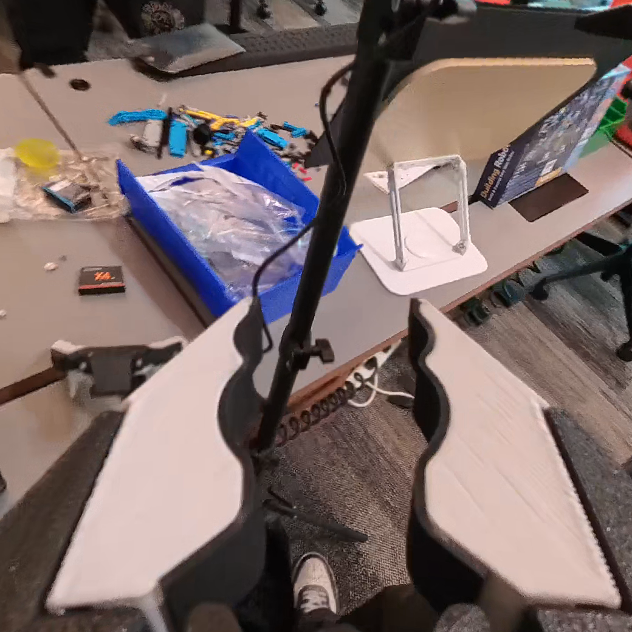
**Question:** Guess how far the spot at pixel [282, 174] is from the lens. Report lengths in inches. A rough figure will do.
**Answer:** 30 in

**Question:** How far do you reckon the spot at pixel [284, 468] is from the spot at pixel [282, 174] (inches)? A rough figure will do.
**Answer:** 32 in

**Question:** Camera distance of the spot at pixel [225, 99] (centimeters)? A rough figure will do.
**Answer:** 101 cm

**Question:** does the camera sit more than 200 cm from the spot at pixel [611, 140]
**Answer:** no

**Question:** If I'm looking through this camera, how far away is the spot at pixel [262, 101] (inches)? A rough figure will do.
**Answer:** 41 in

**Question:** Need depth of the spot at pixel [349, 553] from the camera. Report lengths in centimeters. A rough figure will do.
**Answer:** 117 cm

